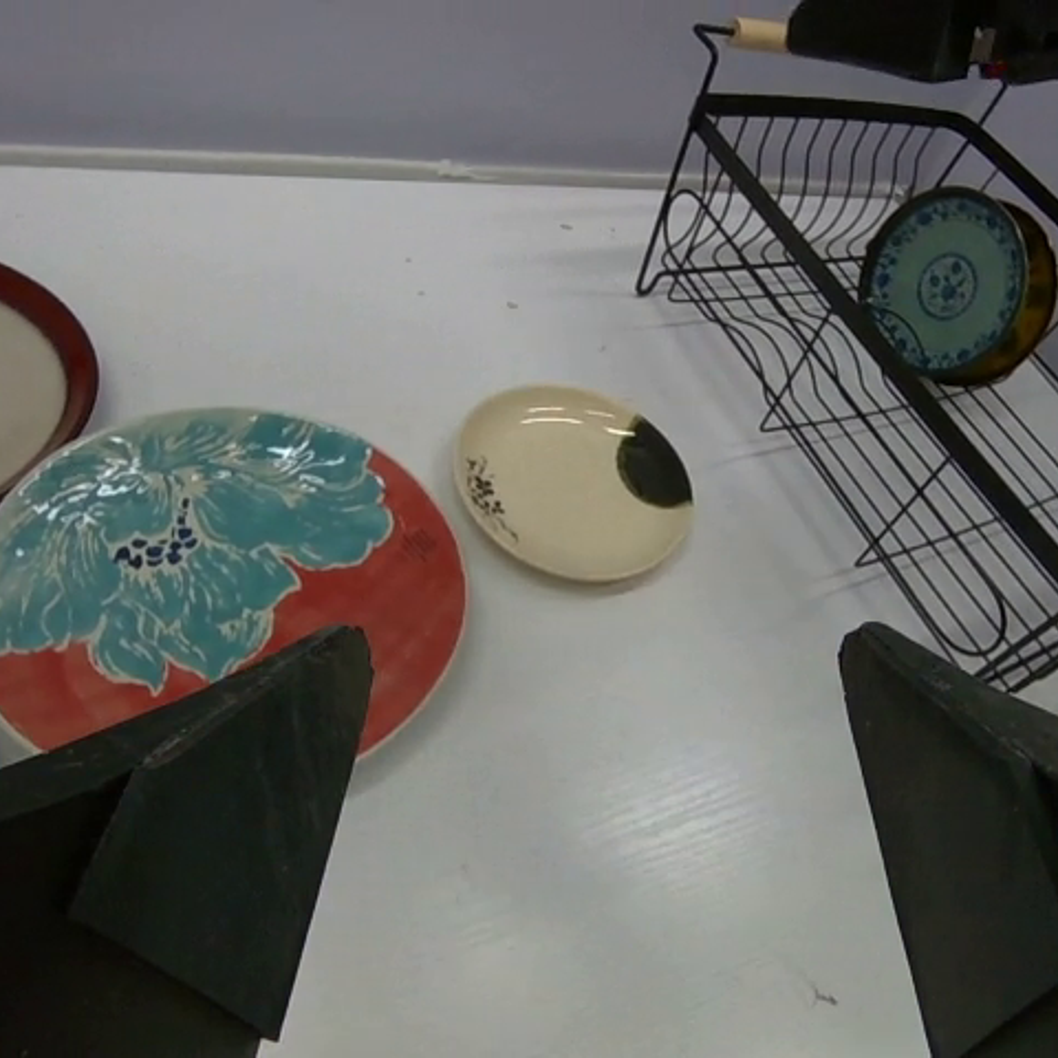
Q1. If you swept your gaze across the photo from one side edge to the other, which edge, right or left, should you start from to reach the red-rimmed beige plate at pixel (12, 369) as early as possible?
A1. left

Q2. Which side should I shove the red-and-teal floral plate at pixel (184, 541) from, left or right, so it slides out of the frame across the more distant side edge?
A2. left

